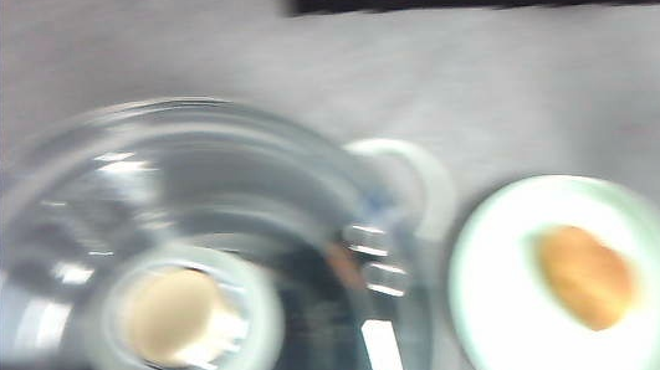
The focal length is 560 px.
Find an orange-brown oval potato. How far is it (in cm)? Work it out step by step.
Position in the image: (587, 275)
Opposite edges: (545, 234), (625, 313)
Apparent span = sqrt((625 - 545)^2 + (313 - 234)^2) = 112 px
Actual span: about 8.6 cm
Depth = focal length * actual span / apparent span = 560 * 8.6 / 112 = 43.0 cm
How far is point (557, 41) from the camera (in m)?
0.533
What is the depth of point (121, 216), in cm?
32.3
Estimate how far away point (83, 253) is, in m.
0.315
